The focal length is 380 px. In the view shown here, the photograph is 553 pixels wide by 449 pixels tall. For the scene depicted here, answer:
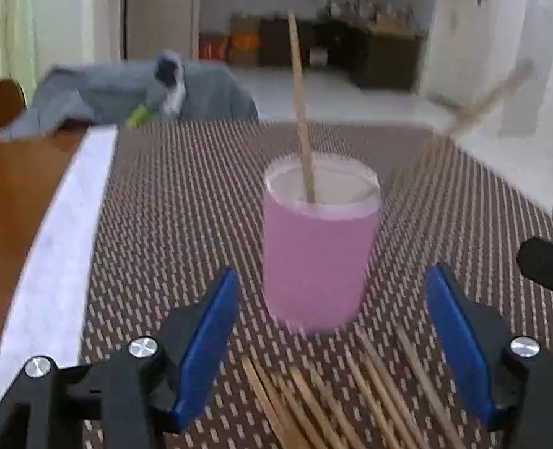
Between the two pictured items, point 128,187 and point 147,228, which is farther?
point 128,187

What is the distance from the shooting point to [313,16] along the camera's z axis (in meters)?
4.18

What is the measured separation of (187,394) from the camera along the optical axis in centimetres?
7.2

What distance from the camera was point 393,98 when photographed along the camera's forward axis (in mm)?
3510

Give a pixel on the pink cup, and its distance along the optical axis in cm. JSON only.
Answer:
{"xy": [319, 251], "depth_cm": 25.6}

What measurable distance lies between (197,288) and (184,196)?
0.16 metres

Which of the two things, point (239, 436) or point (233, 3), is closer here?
point (239, 436)

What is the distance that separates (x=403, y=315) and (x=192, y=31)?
12.041ft

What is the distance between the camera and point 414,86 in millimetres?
3762

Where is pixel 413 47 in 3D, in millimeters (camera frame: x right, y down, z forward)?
(1410, -1845, 3501)

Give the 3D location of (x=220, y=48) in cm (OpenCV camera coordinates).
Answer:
(-70.3, -202.5, 409.6)

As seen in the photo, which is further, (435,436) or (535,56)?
(535,56)

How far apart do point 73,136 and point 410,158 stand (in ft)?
1.89

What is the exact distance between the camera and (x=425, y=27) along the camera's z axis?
3.43 meters

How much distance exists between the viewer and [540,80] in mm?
2557

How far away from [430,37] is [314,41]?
4.770 feet

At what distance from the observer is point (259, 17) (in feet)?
13.11

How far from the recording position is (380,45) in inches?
135.41
